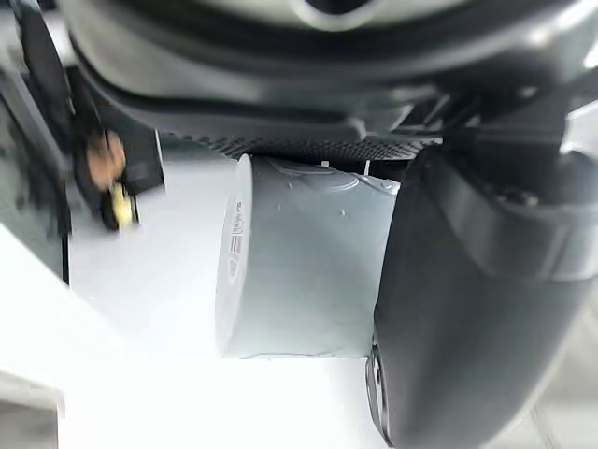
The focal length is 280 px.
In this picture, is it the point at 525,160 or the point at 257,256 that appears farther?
the point at 257,256

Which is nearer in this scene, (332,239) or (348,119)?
(348,119)

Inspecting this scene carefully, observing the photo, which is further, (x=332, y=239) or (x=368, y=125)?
(x=332, y=239)

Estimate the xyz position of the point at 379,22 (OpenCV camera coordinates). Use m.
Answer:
(0.010, -0.030, 0.040)

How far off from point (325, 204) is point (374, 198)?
0.015 metres

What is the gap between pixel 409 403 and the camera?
0.066 m

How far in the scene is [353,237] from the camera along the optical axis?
7.7 centimetres

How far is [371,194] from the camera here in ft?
0.278

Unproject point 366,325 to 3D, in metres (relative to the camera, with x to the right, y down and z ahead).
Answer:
(0.015, 0.023, 0.075)

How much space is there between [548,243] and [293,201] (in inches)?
2.19

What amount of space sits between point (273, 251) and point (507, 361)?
55 millimetres

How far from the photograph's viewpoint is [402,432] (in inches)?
2.81

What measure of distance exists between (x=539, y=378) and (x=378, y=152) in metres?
0.063

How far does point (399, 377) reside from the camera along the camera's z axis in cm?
6.7

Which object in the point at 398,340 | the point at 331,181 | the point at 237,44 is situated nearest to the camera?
the point at 237,44

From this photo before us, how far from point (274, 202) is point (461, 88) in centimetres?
4.9

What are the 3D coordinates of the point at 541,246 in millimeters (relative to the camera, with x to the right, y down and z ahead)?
(35, 1, 43)

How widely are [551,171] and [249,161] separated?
0.070 meters

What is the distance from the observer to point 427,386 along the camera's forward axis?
0.198ft

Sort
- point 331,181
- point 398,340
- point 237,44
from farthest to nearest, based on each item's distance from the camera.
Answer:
point 331,181
point 398,340
point 237,44

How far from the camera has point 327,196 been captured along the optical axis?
0.082 metres

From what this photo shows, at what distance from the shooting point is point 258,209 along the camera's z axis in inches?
2.97

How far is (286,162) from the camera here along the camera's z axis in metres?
0.085
